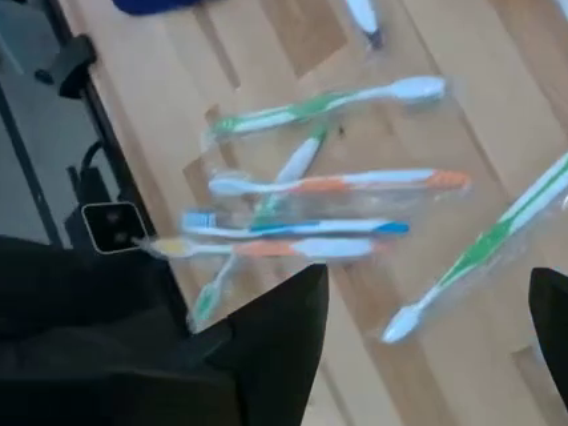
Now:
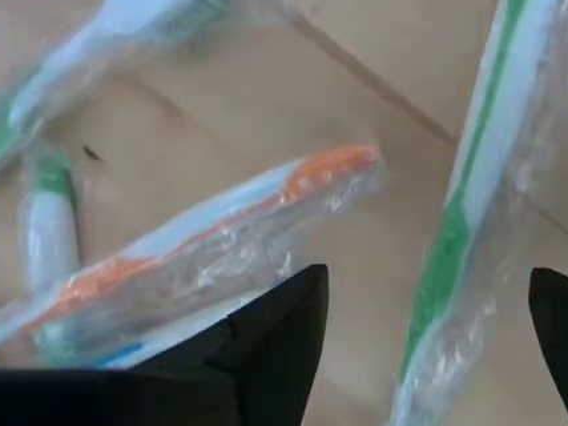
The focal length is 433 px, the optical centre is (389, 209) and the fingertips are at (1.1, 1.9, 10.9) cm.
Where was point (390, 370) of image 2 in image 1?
[429, 279]
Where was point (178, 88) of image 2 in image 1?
[398, 122]
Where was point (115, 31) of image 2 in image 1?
[392, 93]
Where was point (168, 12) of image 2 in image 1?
[415, 96]
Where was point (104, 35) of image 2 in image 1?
[386, 93]
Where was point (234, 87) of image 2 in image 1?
[421, 132]
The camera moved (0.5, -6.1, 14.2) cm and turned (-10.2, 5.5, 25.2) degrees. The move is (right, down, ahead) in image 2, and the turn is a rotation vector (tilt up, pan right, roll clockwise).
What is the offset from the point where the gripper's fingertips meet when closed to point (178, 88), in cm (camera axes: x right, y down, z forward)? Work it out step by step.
In image 1: (398, 122)
Lens distortion: small
Corrected for the turn = (398, 122) rotated by (10.2, -5.5, -25.2) degrees = (299, 54)
Shift in x = 299 - 178 = 121 px
Pixels from centre = 299 - 389 = -90 px
Depth = (focal length * move right - pixels from centre * move ahead) / shift = (433 * 0.5 - (-90) * 14.2) / 121 = (216.5 - (-1278)) / 121 = 1494.5 / 121 = 12.4 cm
Right of the camera = (x - centre x) * depth / focal length = (178 - 389) * 12.4 / 433 = -6.0 cm
Down from the camera = (y - centre y) * depth / focal length = (88 - 209) * 12.4 / 433 = -3.5 cm
Offset = (right, down, depth) - fingertips = (-6.0, -3.5, 12.4) - (1.1, 1.9, 10.9) = (-7.1, -5.4, 1.5) cm
Would closing now pinch that exact spot? no
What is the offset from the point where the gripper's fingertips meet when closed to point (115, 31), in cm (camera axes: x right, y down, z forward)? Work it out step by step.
In image 1: (392, 93)
Lens distortion: small
Corrected for the turn = (392, 93) rotated by (10.2, -5.5, -25.2) degrees = (279, 26)
Shift in x = 279 - 115 = 164 px
Pixels from centre = 279 - 389 = -110 px
Depth = (focal length * move right - pixels from centre * move ahead) / shift = (433 * 0.5 - (-110) * 14.2) / 164 = (216.5 - (-1562)) / 164 = 1778.5 / 164 = 10.8 cm
Right of the camera = (x - centre x) * depth / focal length = (115 - 389) * 10.8 / 433 = -6.8 cm
Down from the camera = (y - centre y) * depth / focal length = (31 - 209) * 10.8 / 433 = -4.4 cm
Offset = (right, down, depth) - fingertips = (-6.8, -4.4, 10.8) - (1.1, 1.9, 10.9) = (-7.9, -6.3, -0.1) cm
Would closing now pinch that exact spot? no
